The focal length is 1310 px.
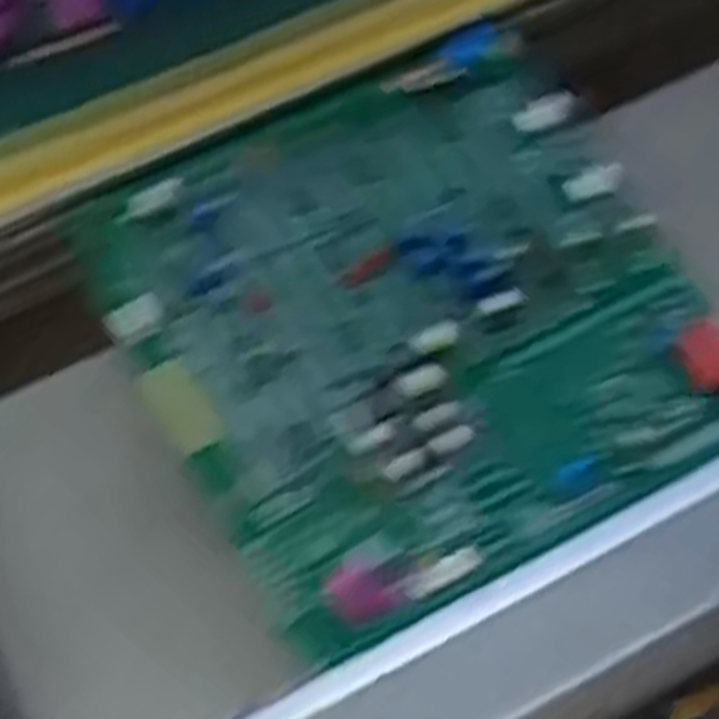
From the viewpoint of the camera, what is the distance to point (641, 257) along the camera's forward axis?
1.453 ft

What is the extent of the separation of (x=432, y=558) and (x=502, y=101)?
0.584 ft

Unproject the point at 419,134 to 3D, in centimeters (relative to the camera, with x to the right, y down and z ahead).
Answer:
(2.2, -8.1, 47.9)

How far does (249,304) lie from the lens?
1.447 feet

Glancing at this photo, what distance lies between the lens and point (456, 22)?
49.3 cm

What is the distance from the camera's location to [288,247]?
1.492ft

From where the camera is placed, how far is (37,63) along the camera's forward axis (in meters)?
0.485

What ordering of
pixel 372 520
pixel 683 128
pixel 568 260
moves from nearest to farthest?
pixel 372 520 → pixel 568 260 → pixel 683 128

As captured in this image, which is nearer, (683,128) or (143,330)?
(143,330)

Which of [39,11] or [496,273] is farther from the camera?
[39,11]

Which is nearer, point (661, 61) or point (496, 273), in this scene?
point (496, 273)

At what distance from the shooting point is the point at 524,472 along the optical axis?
0.413 metres

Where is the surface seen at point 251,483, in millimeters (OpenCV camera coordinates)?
(-34, 40, 414)

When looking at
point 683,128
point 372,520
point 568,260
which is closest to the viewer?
point 372,520

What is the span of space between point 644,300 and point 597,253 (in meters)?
0.023

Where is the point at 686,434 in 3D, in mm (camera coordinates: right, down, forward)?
(106, 24, 419)

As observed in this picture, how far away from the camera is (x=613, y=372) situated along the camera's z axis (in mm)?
431

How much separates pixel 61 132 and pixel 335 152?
98 millimetres

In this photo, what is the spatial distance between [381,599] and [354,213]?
0.140 metres

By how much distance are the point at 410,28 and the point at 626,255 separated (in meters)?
0.123

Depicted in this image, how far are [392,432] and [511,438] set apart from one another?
3.9 centimetres

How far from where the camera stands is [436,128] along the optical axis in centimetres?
48.1

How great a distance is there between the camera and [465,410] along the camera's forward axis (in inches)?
16.36
